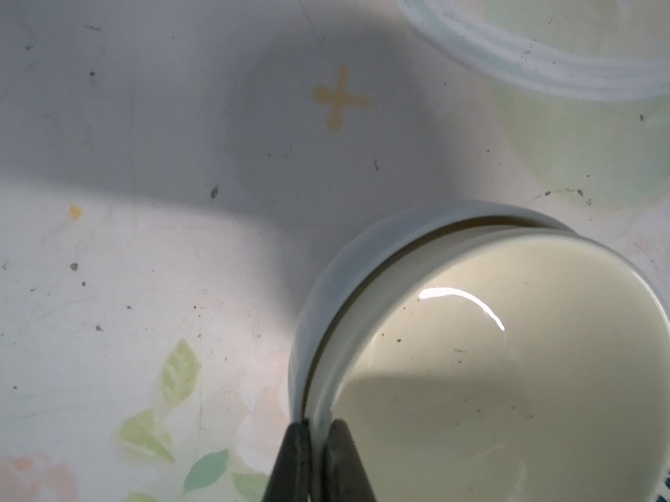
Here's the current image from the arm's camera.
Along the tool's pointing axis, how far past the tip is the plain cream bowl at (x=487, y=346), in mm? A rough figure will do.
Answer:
42 millimetres in the pointing direction.
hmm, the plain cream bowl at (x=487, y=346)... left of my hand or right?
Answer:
Right.
